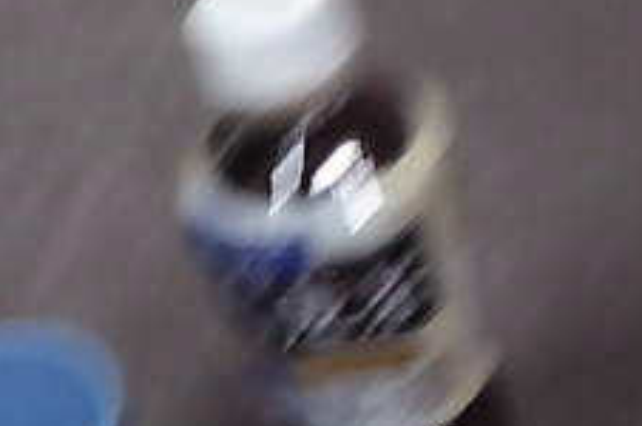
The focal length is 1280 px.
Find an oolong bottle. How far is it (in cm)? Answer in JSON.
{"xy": [353, 302], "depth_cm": 26.1}
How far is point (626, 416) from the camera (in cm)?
42.5
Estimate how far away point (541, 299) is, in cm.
47.2
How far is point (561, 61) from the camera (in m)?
0.581
